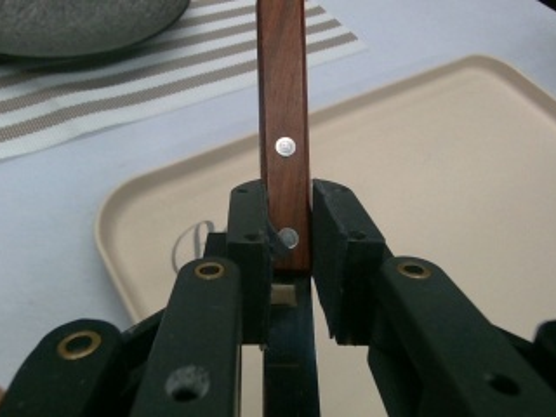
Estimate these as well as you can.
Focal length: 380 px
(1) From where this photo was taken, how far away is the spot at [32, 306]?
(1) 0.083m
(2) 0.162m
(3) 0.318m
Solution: 2
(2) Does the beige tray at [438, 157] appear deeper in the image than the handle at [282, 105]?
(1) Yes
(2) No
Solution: 1
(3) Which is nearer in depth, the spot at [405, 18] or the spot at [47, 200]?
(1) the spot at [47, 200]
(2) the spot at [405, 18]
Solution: 1
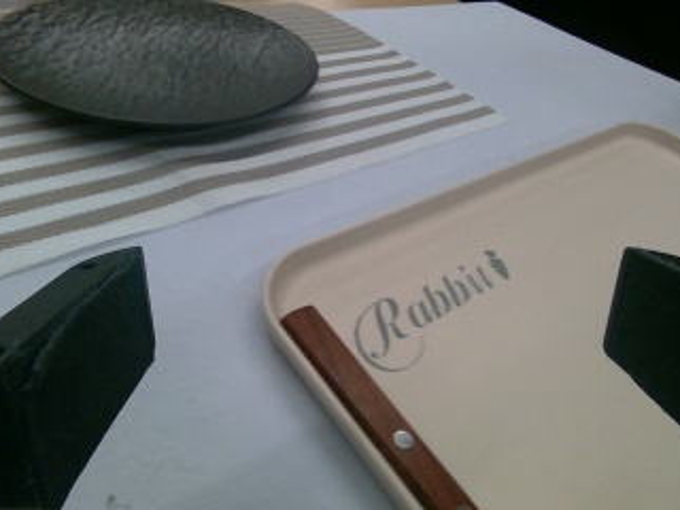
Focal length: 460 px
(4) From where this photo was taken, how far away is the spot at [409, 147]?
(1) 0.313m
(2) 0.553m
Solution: 1
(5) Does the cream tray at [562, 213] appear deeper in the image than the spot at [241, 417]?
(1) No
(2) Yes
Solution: 2
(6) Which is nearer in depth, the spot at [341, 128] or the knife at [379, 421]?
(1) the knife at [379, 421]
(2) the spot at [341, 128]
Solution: 1
